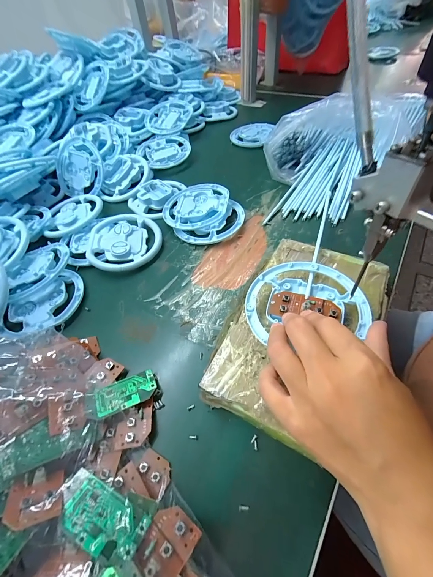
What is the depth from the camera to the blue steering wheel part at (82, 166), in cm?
44.2
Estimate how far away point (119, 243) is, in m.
0.348
